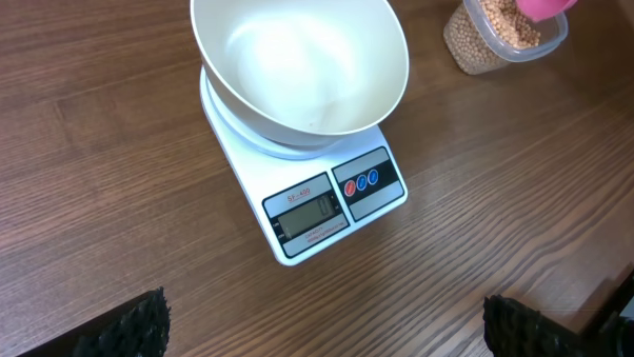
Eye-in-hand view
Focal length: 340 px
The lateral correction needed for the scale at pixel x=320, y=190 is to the left.
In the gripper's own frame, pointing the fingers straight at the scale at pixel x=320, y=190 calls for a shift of 1cm left and 6cm down.
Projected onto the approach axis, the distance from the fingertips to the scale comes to 21cm.
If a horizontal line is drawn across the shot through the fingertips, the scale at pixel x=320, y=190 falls above it.
